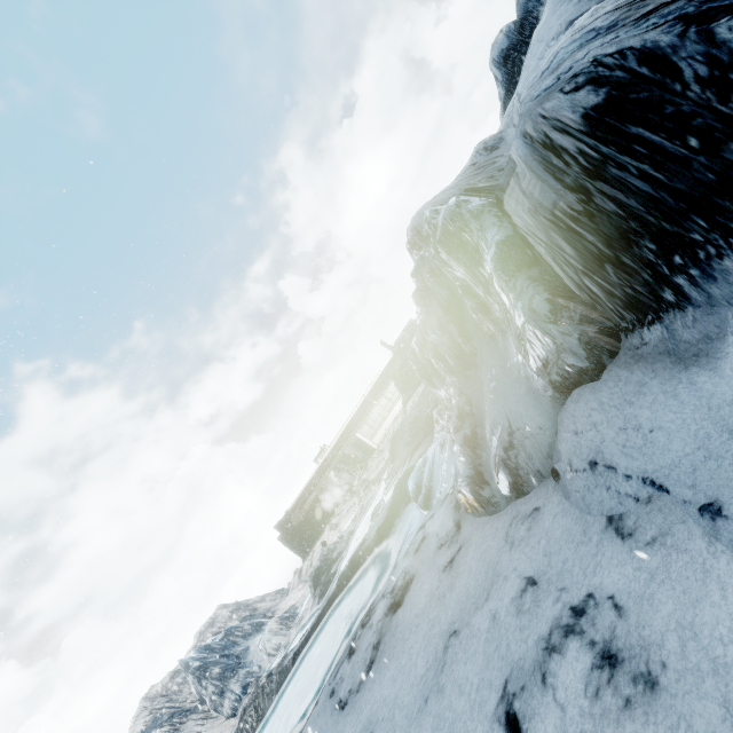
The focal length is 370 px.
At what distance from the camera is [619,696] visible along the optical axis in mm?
2770

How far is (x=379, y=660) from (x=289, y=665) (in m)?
12.2

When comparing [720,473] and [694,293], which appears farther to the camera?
[694,293]

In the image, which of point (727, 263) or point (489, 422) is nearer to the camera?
point (727, 263)

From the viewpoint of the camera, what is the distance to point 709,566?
282 centimetres

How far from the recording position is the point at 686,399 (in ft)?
12.1

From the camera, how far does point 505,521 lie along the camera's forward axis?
6.42 m

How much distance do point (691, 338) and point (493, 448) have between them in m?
3.69

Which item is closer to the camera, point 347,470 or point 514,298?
point 514,298

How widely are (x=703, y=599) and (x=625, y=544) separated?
911 mm

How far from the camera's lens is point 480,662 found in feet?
15.3

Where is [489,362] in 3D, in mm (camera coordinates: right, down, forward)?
(2421, -79, 7207)

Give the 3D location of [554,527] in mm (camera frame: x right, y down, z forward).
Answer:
(2558, 2185, 4977)

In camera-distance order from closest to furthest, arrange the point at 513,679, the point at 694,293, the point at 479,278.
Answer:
the point at 694,293 → the point at 513,679 → the point at 479,278

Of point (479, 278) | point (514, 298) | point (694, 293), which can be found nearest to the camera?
point (694, 293)

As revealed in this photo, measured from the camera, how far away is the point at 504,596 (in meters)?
5.03

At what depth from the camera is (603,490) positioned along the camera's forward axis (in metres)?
4.30

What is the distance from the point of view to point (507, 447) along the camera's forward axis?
6.38m

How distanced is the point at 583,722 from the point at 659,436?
2634 millimetres

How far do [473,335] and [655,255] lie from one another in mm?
4121

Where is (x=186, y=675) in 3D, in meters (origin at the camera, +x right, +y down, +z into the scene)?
(-13.01, 22.27, 26.44)

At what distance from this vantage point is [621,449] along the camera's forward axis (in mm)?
4211

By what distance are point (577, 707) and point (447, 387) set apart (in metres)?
6.06
